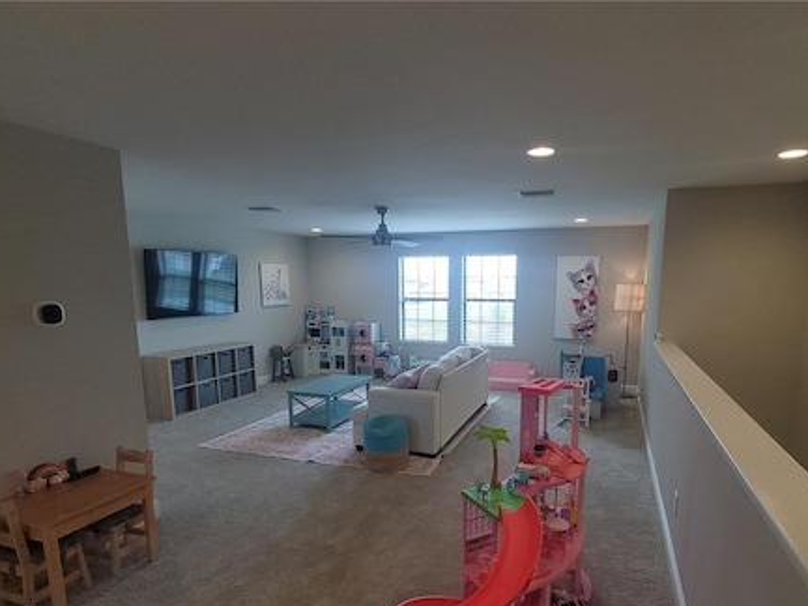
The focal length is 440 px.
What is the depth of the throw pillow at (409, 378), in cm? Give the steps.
Opposite edges: (386, 384), (427, 366)
Real size: about 42.7 cm
Size in the image = sqrt((427 - 386)^2 + (384 - 366)^2) = 45 px
Depth = focal length * real size / size in the image = 440 * 42.7 / 45 = 417.5 cm
